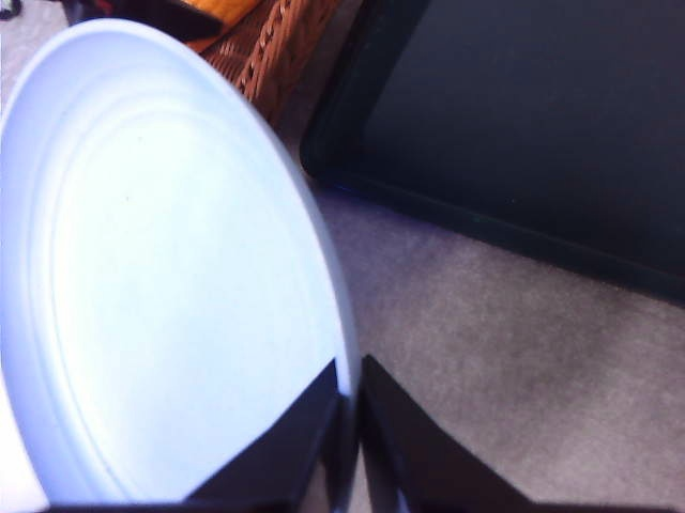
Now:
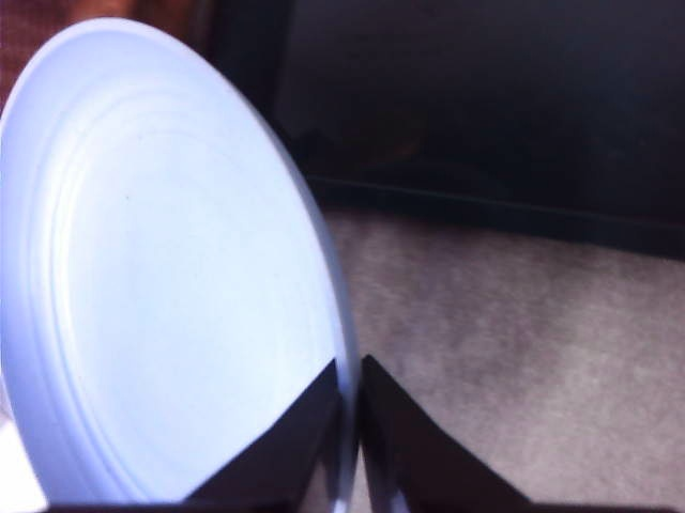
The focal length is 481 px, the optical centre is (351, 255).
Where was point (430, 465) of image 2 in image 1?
on the gripper
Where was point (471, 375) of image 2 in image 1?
[524, 381]
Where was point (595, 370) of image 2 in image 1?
[632, 391]
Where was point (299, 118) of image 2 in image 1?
[407, 145]
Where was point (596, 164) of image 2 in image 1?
[660, 234]
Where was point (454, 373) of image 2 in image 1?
[508, 377]
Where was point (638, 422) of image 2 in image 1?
[660, 436]
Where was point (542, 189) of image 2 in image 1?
[613, 245]
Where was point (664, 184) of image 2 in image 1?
out of view
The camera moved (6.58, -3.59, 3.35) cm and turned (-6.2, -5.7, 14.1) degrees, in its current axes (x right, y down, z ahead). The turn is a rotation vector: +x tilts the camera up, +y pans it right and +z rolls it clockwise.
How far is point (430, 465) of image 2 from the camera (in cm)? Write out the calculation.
In image 1: it moves with the camera, so can't triangulate
Depth by eye ≈ 7.3 cm
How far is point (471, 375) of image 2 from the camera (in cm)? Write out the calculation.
In image 1: (524, 381)
Lens distortion: small
With the camera's turn undone = (524, 381) rotated by (6.2, 5.7, -14.1) degrees = (596, 279)
Shift in x = 596 - 471 = 125 px
Pixels from centre = 596 - 351 = 245 px
Depth = (focal length * move right - pixels from centre * move ahead) / shift = (481 * 6.58 - 245 * 3.35) / 125 = (3164.98 - 820.75) / 125 = 2344.23 / 125 = 18.8 cm
